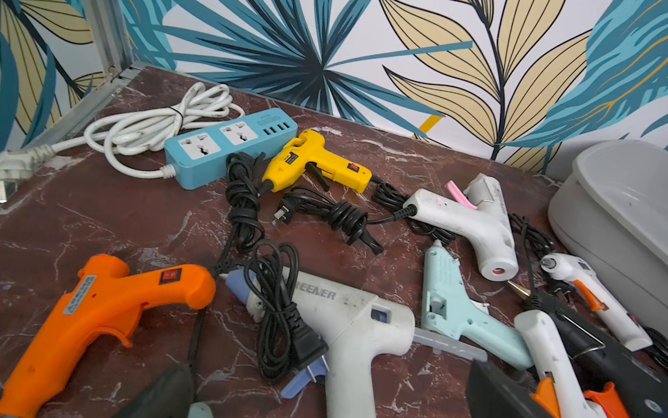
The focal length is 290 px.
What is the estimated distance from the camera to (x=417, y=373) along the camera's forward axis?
0.266 meters

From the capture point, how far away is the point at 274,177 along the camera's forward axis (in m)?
0.333

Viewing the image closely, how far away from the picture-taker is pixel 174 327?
0.769 ft

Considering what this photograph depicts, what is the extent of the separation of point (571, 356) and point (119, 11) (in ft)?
2.273

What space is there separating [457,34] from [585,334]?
1.262ft

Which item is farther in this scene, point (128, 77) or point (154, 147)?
point (128, 77)

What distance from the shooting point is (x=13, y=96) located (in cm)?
32.6

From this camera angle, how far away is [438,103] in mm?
498

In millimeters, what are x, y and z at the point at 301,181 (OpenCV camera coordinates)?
(-42, -33, 374)

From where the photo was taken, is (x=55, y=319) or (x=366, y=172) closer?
(x=55, y=319)

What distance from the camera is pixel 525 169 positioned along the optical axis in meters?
0.580

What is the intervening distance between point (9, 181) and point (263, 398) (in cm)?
30.2

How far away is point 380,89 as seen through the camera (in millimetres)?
483

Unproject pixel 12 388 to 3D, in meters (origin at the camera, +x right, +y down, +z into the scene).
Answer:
(-0.196, 0.102, 0.173)

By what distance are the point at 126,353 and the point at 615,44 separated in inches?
26.79

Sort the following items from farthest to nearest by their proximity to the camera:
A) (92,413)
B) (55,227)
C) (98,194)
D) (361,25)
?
(361,25)
(98,194)
(55,227)
(92,413)

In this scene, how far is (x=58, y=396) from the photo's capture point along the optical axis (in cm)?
19.2

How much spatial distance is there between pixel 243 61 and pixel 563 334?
53.3 cm

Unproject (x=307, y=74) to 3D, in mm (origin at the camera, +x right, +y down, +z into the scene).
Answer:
(-43, -203, 472)

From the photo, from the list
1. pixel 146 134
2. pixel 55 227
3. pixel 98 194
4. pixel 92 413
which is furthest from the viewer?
pixel 146 134

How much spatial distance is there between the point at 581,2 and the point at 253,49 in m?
0.457

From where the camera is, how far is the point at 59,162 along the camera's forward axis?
0.968ft
